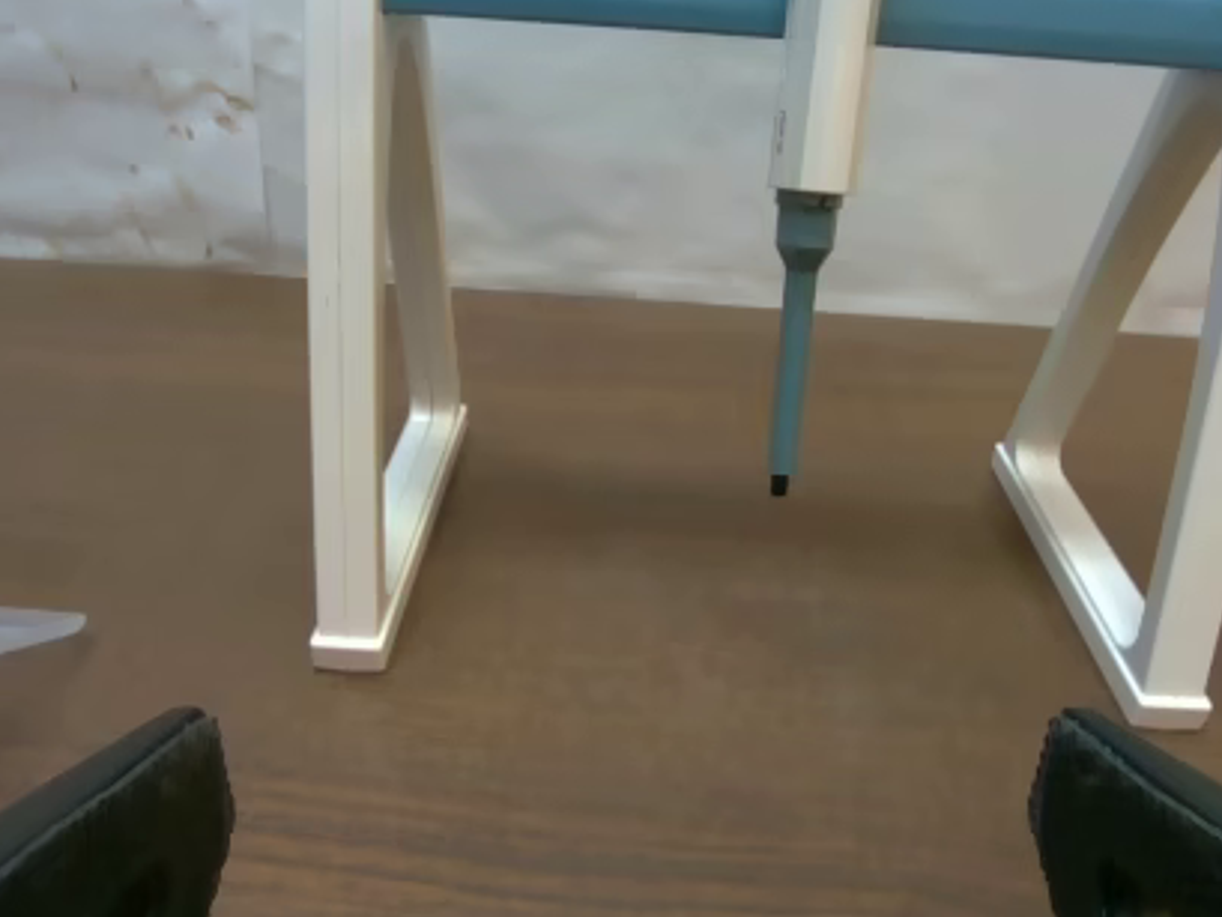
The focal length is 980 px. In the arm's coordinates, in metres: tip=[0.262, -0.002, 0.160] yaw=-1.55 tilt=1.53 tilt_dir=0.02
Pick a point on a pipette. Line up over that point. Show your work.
Pipette: at (808, 162)
Going straight down, the gripper lands: below the picture
Error right in the picture ≈ 0.047 m
Error up in the picture ≈ 0.209 m
Picture right, in the arm's axes = (cos(yaw), sin(yaw)) = (cos(-1.55), sin(-1.55)) = (0.021, -1.000)
Picture up, in the arm's axes = (-sin(yaw), cos(yaw)) = (1.000, 0.021)
Move = error right * picture right + error up * picture up = 0.047 * (0.021, -1.000) + 0.209 * (1.000, 0.021) = (0.210, -0.043) m
Target = tip + move = (0.262, -0.002) + (0.210, -0.043) = (0.472, -0.045) m
Length of the move = sqrt(0.210^2 + (-0.043)^2) = 0.214 m
Lined up before moving (within 0.02 m)? 0.214 >= 0.02, so no
